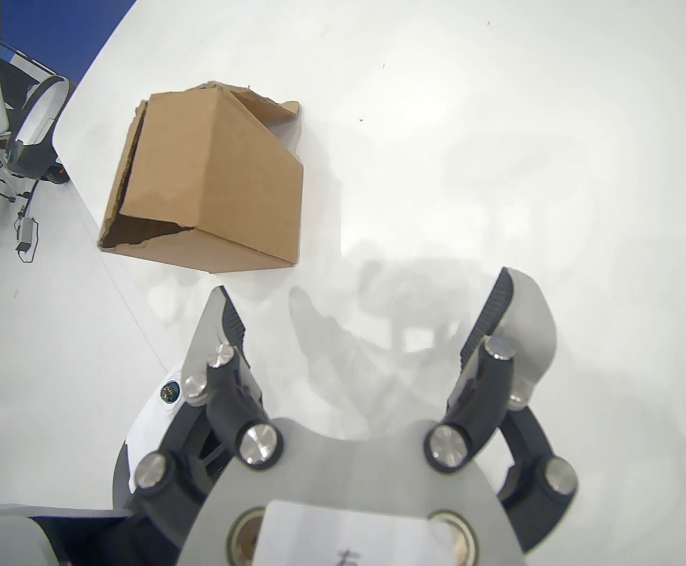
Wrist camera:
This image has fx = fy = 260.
please estimate depth for the spot at pixel [521, 62]
Use inches. No need to be exact. Return JSON.
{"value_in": 6}
How far would I have to move to get from the carton at [214, 177] to the spot at pixel [232, 395] in a straight line, in inches? No need to be exact. Return JSON.
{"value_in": 4}
The spot at pixel [484, 93] further away than the carton at [214, 177]? Return JSON.
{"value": true}
Can you tell how far the spot at pixel [446, 56] is from the camera, in inches? No need to be exact. Return JSON.
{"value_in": 7}
Need to know if the spot at pixel [232, 395] is further from the camera than the spot at pixel [436, 71]. Return JSON.
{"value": false}
Calculate the distance from the spot at pixel [436, 71] to the spot at pixel [278, 388]. Use inches. No need to be exact. Return JSON.
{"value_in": 10}
How far back from the lens is the spot at pixel [278, 388], in inches? No need to be exact. Return JSON.
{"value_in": 7}
What distance is the spot at pixel [557, 52] from the camera at, in inches? No need to be exact. Return JSON.
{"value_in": 6}
